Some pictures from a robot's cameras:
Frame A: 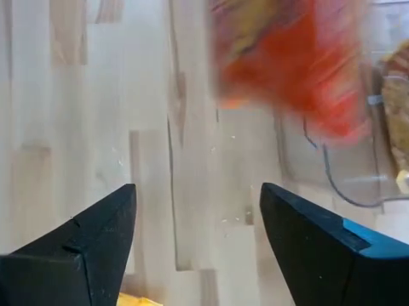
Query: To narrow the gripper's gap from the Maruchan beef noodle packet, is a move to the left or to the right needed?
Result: Right.
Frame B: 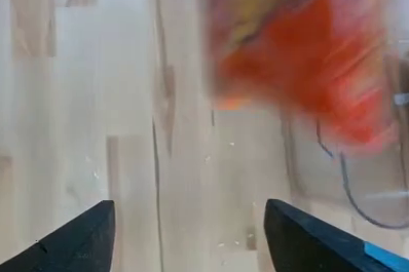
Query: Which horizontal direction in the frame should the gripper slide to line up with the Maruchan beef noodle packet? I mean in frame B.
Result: Right.
